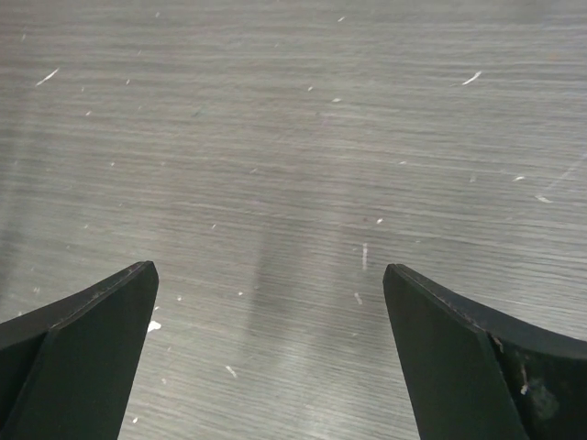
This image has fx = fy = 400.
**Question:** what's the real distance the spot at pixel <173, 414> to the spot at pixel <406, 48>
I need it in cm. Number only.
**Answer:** 29.3

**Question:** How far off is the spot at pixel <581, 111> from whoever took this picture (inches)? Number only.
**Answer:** 9.7

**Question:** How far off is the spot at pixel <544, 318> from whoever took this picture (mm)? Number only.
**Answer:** 228

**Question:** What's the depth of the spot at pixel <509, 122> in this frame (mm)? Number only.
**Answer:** 253

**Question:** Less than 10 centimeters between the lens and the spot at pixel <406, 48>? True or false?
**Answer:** False.

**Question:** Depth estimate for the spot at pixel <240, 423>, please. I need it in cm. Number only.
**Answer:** 24.7

